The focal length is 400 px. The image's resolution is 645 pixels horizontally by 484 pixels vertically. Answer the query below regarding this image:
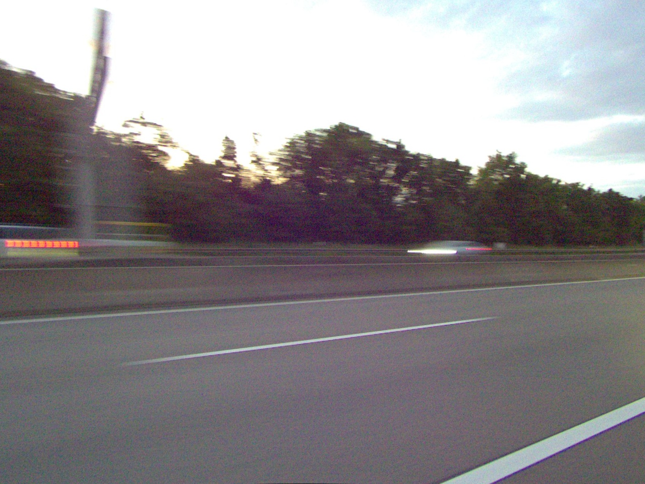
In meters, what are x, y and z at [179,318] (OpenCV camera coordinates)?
(-2.73, 1.41, 7.48)

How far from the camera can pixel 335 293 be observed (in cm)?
1117

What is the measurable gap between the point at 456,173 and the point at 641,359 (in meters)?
54.5

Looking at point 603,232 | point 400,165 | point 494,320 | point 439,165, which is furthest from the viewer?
point 603,232

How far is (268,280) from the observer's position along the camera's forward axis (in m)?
10.3

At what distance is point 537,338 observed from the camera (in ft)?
21.5

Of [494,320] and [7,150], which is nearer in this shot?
[494,320]

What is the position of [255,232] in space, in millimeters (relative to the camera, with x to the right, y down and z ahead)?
(-6552, -841, 38611)

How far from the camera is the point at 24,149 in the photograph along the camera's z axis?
2879 centimetres

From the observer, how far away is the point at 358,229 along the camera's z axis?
44.8 m

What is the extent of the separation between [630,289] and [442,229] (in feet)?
124

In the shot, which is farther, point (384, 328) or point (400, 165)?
point (400, 165)

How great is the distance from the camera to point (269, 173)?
44.5 m

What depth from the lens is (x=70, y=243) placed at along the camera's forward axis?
18747 mm

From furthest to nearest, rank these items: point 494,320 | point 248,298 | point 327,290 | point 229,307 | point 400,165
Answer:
point 400,165, point 327,290, point 248,298, point 229,307, point 494,320

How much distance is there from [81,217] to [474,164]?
162 ft

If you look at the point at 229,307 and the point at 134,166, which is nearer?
the point at 229,307

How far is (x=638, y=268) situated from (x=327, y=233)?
91.0 feet

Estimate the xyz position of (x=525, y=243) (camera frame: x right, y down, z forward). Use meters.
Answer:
(33.01, 0.15, 66.25)

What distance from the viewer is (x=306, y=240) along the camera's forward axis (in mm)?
41221

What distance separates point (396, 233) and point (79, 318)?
145 feet

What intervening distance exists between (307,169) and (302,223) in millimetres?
6847

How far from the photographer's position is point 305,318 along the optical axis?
306 inches
